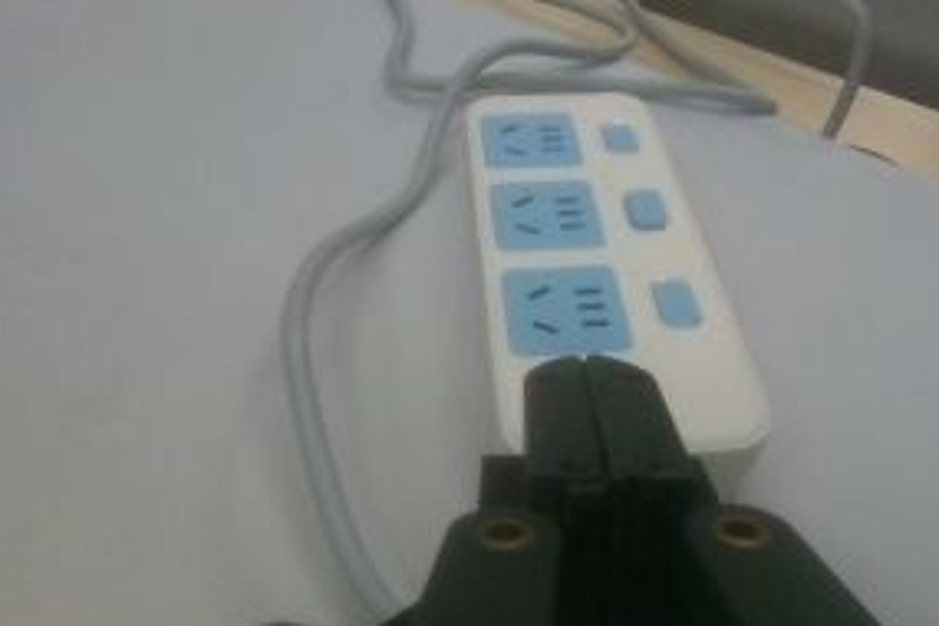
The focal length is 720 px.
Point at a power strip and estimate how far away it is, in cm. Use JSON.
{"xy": [601, 278], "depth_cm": 21.3}
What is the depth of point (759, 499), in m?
0.203
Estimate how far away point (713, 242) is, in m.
0.272
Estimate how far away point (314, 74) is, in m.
0.337
